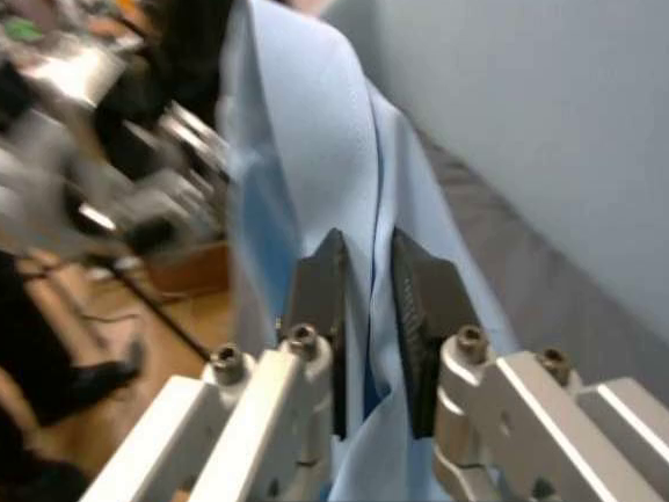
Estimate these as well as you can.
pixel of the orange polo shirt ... not in the image
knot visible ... no
depth to point (100, 286) ... 173.8 cm
point (603, 212) depth estimate ... 62.0 cm
